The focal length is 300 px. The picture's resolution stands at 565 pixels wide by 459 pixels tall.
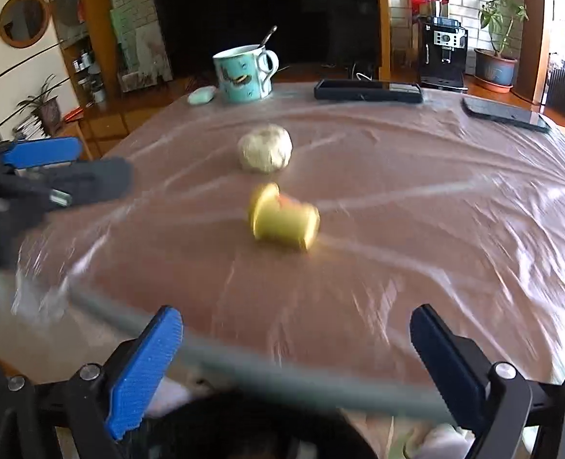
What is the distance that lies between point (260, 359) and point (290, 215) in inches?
3.73

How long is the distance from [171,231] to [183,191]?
0.185 feet

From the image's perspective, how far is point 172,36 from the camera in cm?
140.8

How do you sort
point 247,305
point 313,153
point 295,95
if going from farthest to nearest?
point 295,95
point 313,153
point 247,305

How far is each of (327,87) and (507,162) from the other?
0.278m

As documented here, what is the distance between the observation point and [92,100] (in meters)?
2.169

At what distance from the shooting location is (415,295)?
0.542ft

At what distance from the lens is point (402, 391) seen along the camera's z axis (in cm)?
11.1

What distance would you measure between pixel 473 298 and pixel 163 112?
544 mm

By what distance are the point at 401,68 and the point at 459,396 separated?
5.744 feet

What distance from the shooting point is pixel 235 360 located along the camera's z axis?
0.445 feet

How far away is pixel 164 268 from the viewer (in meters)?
0.212

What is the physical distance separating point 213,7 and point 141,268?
63.40 inches

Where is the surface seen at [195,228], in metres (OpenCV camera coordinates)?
(-0.072, -0.001, 0.239)

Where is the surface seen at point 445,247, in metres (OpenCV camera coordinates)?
(0.114, 0.013, 0.186)

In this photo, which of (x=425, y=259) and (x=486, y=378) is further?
(x=425, y=259)

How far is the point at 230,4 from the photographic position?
1209 mm

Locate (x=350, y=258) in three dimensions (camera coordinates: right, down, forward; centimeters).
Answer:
(4.5, 1.9, 19.4)

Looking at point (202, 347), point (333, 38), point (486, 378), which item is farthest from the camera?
point (333, 38)

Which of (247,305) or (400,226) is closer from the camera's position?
(247,305)

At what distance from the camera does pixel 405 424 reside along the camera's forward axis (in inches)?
4.47

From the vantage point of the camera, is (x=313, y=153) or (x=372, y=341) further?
(x=313, y=153)

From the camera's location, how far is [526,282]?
15.1 centimetres
